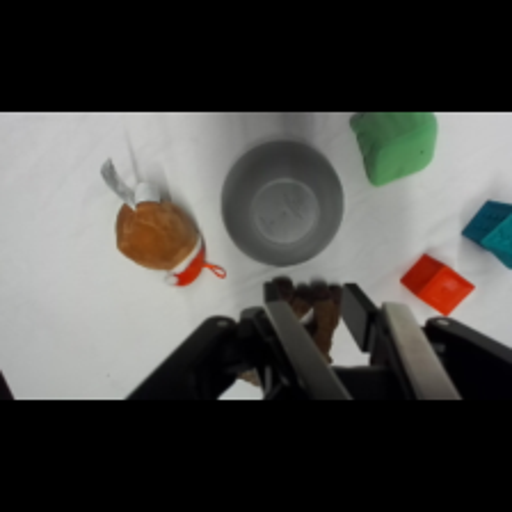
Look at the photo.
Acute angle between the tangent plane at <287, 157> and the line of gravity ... 46 degrees
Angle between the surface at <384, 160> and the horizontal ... 27 degrees
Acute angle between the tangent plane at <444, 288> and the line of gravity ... 87 degrees
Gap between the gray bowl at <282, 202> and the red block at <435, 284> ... 0.14 m
